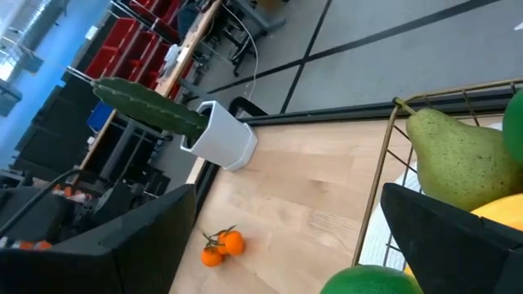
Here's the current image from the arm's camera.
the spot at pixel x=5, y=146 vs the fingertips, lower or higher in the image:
Higher.
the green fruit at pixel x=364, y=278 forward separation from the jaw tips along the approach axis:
2.9 centimetres.
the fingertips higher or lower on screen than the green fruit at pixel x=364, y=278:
Higher.
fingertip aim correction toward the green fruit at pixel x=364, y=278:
5.3 centimetres right, 7.8 centimetres down.
